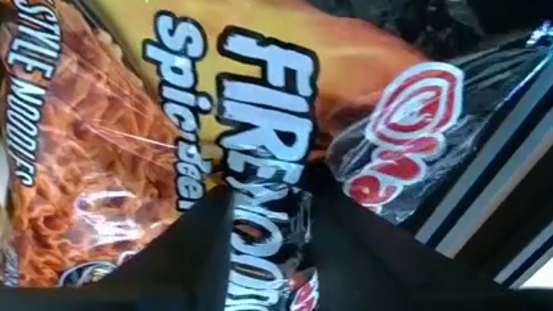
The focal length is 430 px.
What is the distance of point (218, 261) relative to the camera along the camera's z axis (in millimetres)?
79

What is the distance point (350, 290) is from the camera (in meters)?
0.079

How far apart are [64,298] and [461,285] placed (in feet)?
0.171

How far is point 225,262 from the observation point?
0.090 m

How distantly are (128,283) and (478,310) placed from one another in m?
0.043

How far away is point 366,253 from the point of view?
0.237ft

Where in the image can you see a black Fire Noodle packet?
[239,141]

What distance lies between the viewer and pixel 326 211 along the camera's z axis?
0.299ft

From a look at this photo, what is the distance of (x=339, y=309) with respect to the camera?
8.5 cm

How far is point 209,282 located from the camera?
0.070 m

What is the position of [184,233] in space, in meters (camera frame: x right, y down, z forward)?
(-0.017, 0.014, 0.075)

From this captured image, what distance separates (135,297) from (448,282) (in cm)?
4.6

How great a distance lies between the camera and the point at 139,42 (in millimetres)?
95

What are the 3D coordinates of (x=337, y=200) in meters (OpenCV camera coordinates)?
(0.013, 0.010, 0.094)
